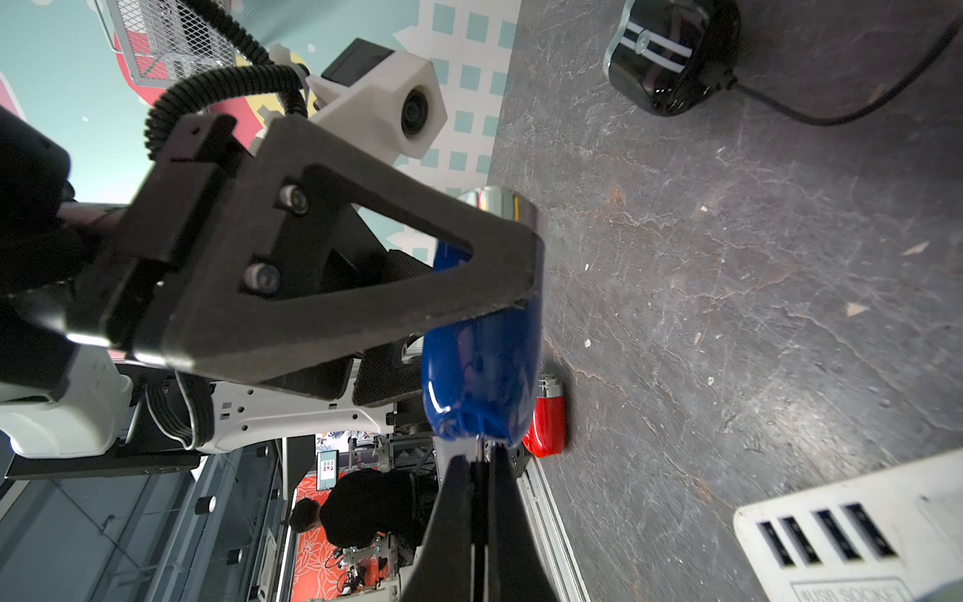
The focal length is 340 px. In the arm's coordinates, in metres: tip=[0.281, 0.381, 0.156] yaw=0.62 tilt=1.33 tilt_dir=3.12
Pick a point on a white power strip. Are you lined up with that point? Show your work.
White power strip: pixel (857, 540)
Where the gripper would land, going straight down: (816, 446)
Offset right in the picture ≈ 0.024 m
Offset up in the picture ≈ -0.017 m
Picture right, in the arm's axes = (cos(yaw), sin(yaw)) = (cos(0.62), sin(0.62)) = (0.814, 0.581)
Picture up, in the arm's axes = (-sin(yaw), cos(yaw)) = (-0.581, 0.814)
Move = offset right * picture right + offset up * picture up = 0.024 * (0.814, 0.581) + (-0.017) * (-0.581, 0.814) = (0.029, 0.000) m
Goal = tip + move = (0.281, 0.381) + (0.029, 0.000) = (0.310, 0.381) m
Length of the move = sqrt(0.029^2 + 0.000^2) = 0.029 m
Lined up (within 0.02 m)? 0.029 >= 0.02, so no
